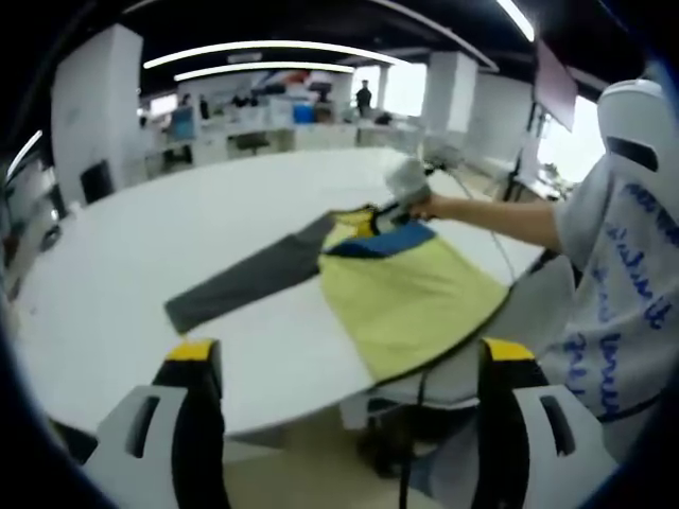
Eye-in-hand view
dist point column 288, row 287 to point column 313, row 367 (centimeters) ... 16.1
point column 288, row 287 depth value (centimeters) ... 39.8
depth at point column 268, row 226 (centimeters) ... 55.2
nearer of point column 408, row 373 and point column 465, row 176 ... point column 408, row 373
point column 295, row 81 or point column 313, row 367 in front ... point column 313, row 367
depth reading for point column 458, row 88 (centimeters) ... 317.9
